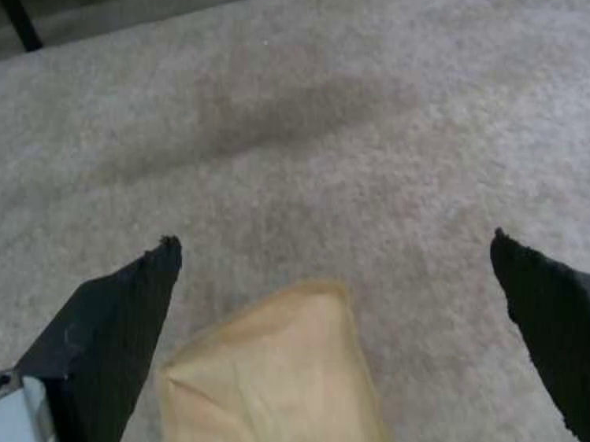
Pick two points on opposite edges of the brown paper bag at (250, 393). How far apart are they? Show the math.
Physical size ≈ 10.3 cm
Edge pixels: (160, 396), (373, 390)
Apparent size = √((373 - 160)² + (396 - 390)²) = 213 px
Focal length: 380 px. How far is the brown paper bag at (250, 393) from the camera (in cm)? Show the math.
Distance from the camera = focal length · physical size / apparent size = 380 · 10.3 / 213 = 18.4 cm
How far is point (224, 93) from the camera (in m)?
0.466
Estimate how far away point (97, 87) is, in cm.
51.4
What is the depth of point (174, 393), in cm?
18.2
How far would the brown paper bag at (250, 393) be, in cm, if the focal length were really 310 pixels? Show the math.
Distance from the camera = focal length · physical size / apparent size = 310 · 10.3 / 213 = 15.0 cm
